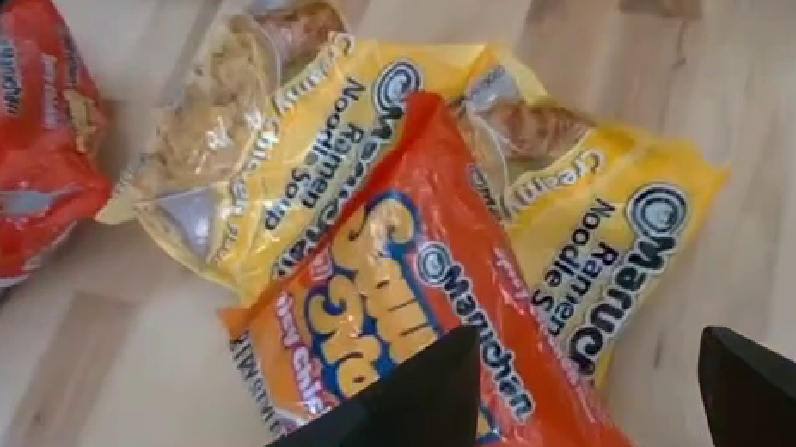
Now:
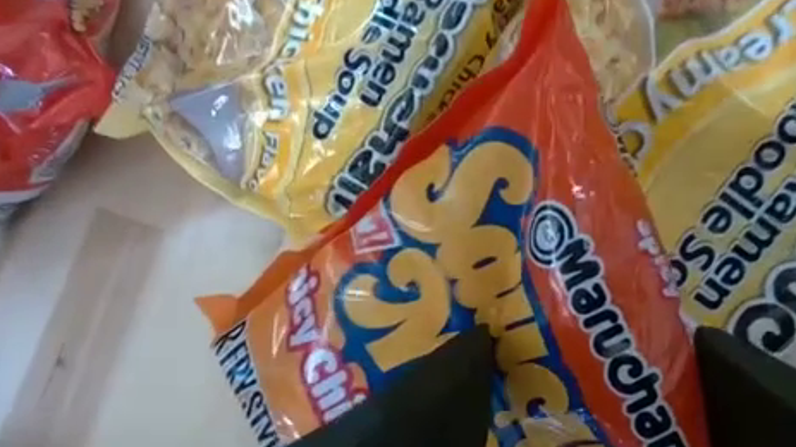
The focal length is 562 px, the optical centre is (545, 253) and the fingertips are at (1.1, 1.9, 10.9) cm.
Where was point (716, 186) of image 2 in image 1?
[550, 257]
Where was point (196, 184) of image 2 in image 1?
[169, 264]
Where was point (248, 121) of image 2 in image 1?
[216, 215]
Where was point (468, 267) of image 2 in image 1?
[373, 287]
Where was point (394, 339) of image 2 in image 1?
[334, 340]
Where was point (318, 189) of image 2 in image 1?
[266, 266]
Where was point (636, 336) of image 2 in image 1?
[496, 328]
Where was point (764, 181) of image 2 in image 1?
[578, 252]
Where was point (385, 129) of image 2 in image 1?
[317, 225]
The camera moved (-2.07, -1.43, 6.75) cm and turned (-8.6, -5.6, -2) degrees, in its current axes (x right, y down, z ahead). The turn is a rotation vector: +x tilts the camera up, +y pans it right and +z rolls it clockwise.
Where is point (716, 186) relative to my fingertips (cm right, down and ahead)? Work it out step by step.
Same point in image 1: (550, 257)
Lens distortion: small
Without the rotation = (550, 257) rotated by (8.6, 5.6, 2) degrees = (607, 173)
Shift in x = 607 - 716 = -109 px
Pixels from centre = 607 - 545 = 62 px
Depth = (focal length · move right - pixels from centre · move ahead) / shift = (562 · (-2.07) - 62 · 6.75) / (-109) = (-1163.34 - 418.5) / (-109) = -1581.84 / (-109) = 14.5 cm
Right of the camera = (x - centre x) · depth / focal length = (716 - 545) · 14.5 / 562 = 4.4 cm
Down from the camera = (y - centre y) · depth / focal length = (186 - 253) · 14.5 / 562 = -1.7 cm
Offset = (right, down, depth) - fingertips = (4.4, -1.7, 14.5) - (1.1, 1.9, 10.9) = (3.3, -3.6, 3.6) cm
Is that point where the fingertips would close? no
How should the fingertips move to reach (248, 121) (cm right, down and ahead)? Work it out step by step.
Same point in image 1: (216, 215)
Lens distortion: small
Without the rotation = (216, 215) rotated by (8.6, 5.6, 2) degrees = (283, 122)
Shift in x = 283 - 248 = 35 px
Pixels from centre = 283 - 545 = -262 px
Depth = (focal length · move right - pixels from centre · move ahead) / shift = (562 · (-2.07) - (-262) · 6.75) / 35 = (-1163.34 - (-1768.5)) / 35 = 605.16 / 35 = 17.3 cm
Right of the camera = (x - centre x) · depth / focal length = (248 - 545) · 17.3 / 562 = -9.1 cm
Down from the camera = (y - centre y) · depth / focal length = (121 - 253) · 17.3 / 562 = -4.1 cm
Offset = (right, down, depth) - fingertips = (-9.1, -4.1, 17.3) - (1.1, 1.9, 10.9) = (-10.2, -6.0, 6.4) cm
Is that point where the fingertips would close? no
